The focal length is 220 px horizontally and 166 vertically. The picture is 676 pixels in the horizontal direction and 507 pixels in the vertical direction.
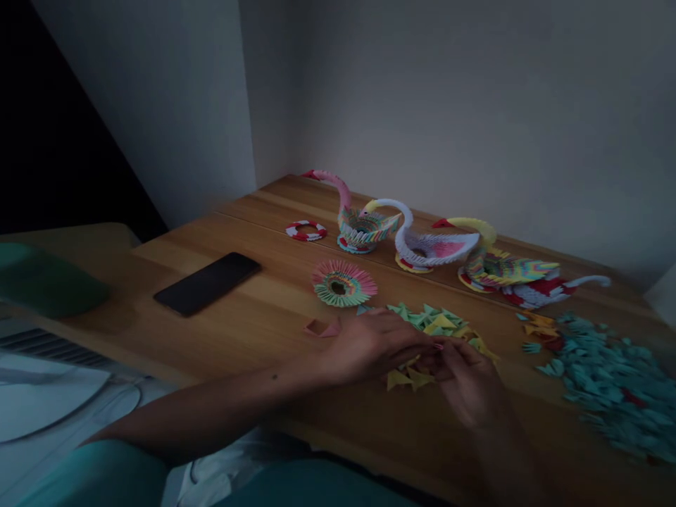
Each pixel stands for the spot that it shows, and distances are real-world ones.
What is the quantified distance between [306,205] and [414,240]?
37.9 centimetres

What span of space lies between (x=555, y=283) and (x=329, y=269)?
46.0cm

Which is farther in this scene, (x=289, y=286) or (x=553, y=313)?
(x=553, y=313)

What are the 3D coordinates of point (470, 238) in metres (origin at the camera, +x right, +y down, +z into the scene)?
(0.271, -0.041, 0.445)

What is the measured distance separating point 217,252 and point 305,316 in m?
0.255

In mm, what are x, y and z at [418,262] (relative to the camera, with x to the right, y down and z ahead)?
(176, 25, 476)

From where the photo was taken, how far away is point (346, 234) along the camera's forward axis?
490mm

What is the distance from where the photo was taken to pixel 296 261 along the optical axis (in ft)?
1.606

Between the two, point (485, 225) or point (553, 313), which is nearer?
point (485, 225)

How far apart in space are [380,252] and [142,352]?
490 millimetres

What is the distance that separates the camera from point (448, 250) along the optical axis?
49.6 centimetres

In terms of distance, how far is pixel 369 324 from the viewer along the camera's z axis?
0.789 ft

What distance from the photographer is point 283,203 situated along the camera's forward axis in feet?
2.303

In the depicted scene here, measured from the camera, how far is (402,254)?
0.482m

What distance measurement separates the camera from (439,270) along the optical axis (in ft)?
1.818

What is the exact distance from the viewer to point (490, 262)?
1.731ft

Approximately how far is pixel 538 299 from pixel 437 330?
0.292 m

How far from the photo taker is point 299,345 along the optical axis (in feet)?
1.112

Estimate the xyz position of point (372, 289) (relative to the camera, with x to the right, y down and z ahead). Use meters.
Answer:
(0.062, 0.085, 0.394)

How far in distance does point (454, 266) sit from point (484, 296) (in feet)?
0.366
